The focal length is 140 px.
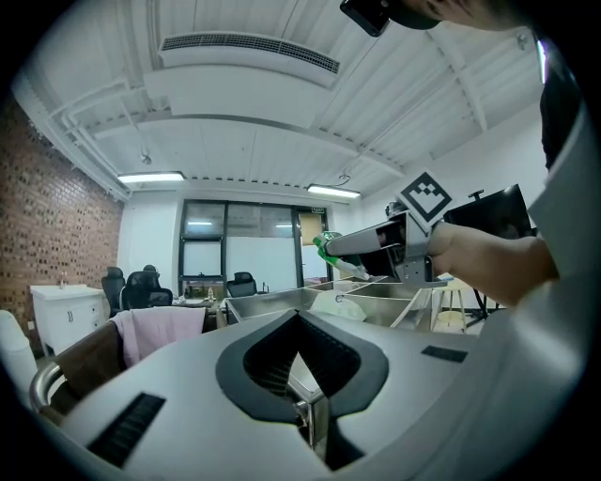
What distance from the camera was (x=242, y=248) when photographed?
2.879 m

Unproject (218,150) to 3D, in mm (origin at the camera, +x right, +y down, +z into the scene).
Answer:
(-1272, -1394, 1801)

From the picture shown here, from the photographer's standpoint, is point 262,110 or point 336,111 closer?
point 262,110

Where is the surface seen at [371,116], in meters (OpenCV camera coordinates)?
(0.942, -1.658, 1.403)

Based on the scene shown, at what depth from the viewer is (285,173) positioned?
2.661 m

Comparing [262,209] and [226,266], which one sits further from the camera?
[262,209]

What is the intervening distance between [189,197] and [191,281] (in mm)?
1749

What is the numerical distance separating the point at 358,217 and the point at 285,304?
3.553 meters

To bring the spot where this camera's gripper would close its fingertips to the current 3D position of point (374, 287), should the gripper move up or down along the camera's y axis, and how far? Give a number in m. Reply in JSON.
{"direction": "down", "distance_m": 0.140}

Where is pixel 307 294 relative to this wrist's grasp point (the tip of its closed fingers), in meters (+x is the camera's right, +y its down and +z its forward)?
(0.023, 0.185, 0.490)

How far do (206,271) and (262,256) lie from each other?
3.949 ft

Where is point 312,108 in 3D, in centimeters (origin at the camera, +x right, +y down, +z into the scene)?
(11.9, -133.8, 112.3)

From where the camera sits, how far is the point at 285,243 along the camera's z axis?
3.274m

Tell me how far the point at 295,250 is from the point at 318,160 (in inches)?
78.66

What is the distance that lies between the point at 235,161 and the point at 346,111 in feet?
6.148

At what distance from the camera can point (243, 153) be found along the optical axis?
197.4 centimetres

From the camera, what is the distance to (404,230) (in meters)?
0.153

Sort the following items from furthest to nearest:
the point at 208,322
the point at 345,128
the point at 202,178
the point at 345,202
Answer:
the point at 345,202, the point at 202,178, the point at 345,128, the point at 208,322

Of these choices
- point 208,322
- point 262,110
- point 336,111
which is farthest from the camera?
point 336,111

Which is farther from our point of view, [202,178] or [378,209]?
[378,209]

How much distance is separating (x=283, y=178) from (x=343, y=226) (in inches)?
77.17

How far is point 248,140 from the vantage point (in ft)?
5.680

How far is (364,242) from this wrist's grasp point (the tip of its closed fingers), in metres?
0.113

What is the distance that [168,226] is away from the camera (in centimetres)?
205.8

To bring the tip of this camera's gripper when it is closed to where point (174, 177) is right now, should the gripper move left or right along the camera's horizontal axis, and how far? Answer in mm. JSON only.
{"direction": "left", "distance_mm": 1795}

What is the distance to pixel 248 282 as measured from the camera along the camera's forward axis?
203.7cm

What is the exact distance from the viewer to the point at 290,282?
312.3 centimetres
